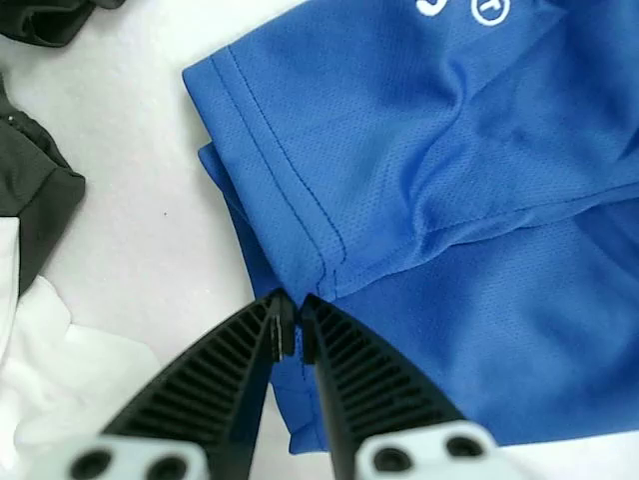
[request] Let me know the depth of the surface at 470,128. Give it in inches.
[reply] 6.1in
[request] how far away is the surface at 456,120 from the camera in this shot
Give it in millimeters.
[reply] 154mm
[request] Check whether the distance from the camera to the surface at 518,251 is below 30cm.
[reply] yes
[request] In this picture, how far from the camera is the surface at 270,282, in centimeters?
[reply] 17.6cm
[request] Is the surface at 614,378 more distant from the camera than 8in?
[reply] no
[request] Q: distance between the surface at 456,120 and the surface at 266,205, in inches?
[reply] 2.8in
